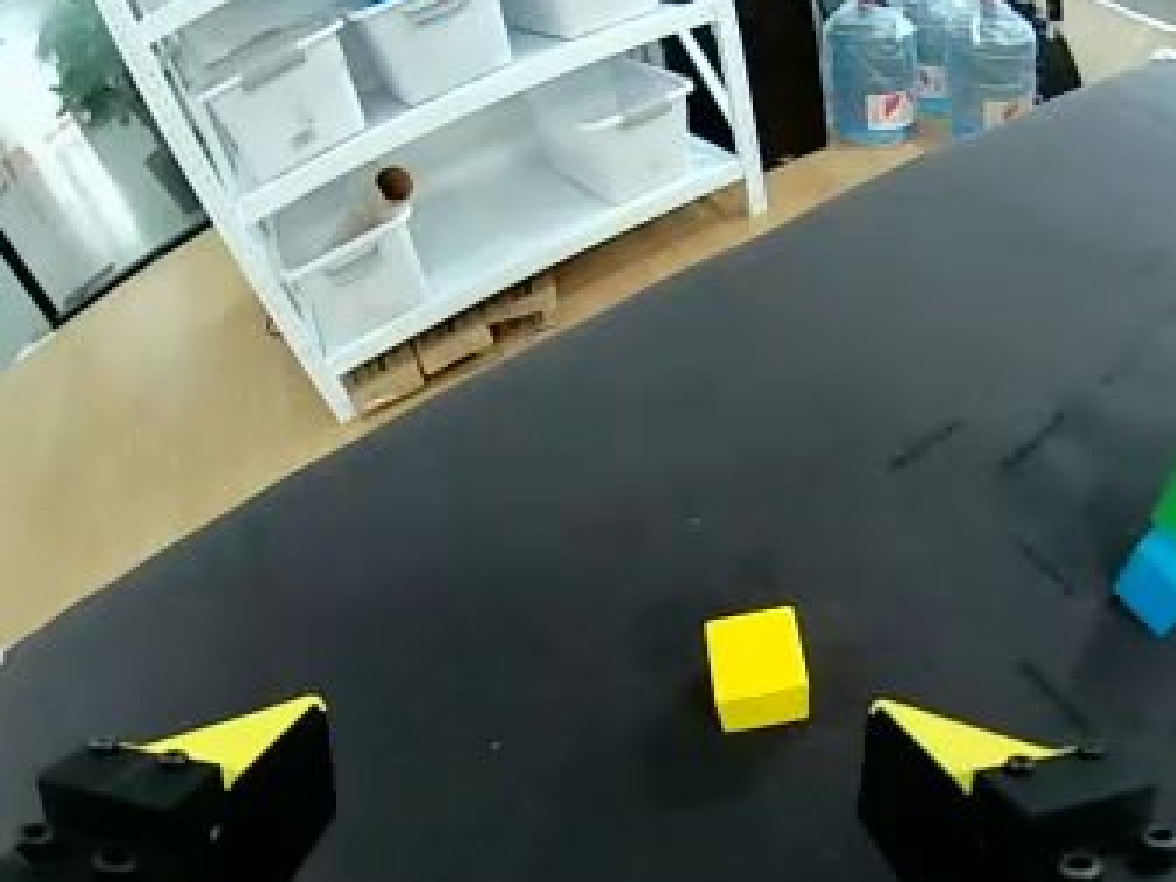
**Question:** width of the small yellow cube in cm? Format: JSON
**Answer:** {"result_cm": 3.0}

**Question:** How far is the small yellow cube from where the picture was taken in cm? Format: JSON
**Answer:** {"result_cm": 21.9}

